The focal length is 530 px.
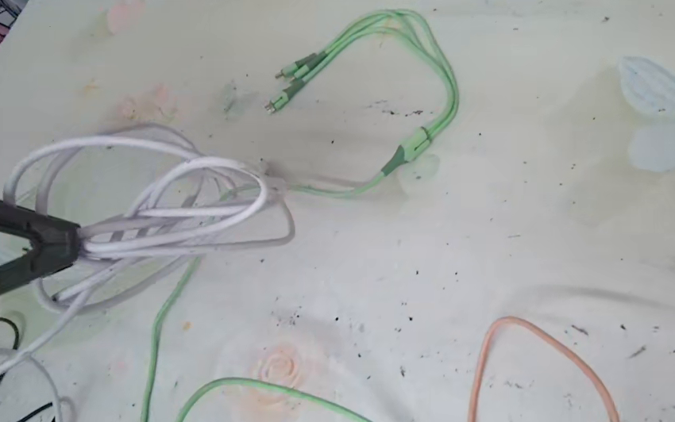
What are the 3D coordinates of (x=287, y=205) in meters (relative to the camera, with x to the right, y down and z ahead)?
(-0.035, -0.003, 0.415)

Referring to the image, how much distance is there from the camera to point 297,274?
1.260 ft

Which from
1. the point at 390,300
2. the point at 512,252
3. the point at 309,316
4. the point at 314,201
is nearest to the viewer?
the point at 512,252

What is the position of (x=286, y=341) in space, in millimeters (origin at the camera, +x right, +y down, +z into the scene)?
(-32, 83, 364)

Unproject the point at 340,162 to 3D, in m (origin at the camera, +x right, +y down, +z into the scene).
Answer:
(0.005, -0.033, 0.410)

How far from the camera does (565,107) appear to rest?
1.124 feet

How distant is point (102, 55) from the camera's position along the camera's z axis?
61.8 cm

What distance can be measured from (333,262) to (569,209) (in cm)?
16.1

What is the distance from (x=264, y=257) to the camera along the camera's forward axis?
40.4cm

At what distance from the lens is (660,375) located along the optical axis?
0.828 feet

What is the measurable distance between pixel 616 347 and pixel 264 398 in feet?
0.719

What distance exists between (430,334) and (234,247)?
172mm

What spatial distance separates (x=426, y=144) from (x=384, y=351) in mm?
139

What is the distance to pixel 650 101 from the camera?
31.7 centimetres

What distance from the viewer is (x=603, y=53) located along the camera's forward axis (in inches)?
13.67

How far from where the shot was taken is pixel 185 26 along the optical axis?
576 millimetres

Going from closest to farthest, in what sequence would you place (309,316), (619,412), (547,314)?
(619,412) → (547,314) → (309,316)

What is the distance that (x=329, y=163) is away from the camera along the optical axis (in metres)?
0.413

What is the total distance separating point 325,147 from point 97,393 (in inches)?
9.34

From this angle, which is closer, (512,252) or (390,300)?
(512,252)

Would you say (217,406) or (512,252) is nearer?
(512,252)

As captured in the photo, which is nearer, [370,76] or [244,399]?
[244,399]
